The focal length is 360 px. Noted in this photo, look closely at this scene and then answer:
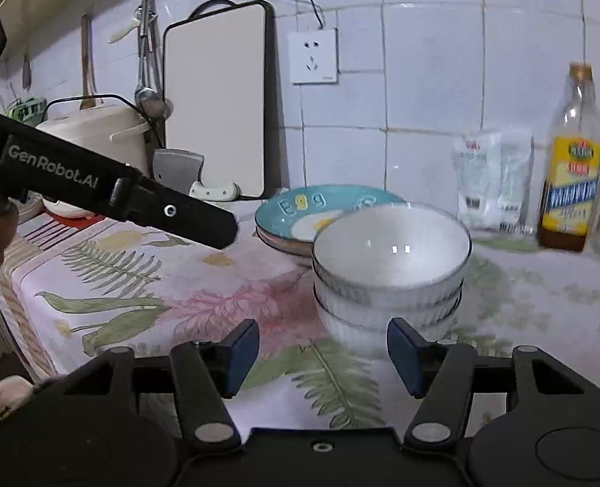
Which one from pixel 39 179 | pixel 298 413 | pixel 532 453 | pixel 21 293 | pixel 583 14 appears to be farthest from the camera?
pixel 21 293

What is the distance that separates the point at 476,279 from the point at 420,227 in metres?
0.142

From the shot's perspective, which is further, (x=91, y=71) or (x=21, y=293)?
(x=91, y=71)

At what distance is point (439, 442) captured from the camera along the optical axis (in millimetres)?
52

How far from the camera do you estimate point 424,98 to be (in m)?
0.499

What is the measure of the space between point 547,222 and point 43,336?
2.468 ft

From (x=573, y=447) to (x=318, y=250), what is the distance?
0.238 metres

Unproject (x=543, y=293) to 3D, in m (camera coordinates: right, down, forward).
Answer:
(0.271, 0.057, 0.343)

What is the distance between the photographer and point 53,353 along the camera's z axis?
1.410ft

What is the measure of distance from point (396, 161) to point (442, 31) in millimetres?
224

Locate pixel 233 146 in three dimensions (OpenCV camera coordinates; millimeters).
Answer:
(-123, -178, 652)

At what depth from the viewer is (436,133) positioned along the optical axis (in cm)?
51.3

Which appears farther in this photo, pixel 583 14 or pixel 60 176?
pixel 583 14

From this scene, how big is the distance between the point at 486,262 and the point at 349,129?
0.311 metres

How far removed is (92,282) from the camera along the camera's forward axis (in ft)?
1.450

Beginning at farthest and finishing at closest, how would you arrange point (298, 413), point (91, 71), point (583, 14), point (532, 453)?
1. point (91, 71)
2. point (583, 14)
3. point (298, 413)
4. point (532, 453)

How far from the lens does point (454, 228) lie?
26.9cm

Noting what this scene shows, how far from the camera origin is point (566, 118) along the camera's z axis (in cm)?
36.3

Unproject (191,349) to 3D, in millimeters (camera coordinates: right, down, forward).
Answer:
(-29, 29, 93)

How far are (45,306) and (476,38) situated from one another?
70.0 cm

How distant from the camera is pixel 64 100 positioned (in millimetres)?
957

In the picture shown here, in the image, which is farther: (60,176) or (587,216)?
(587,216)

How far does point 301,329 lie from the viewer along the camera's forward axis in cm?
33.7
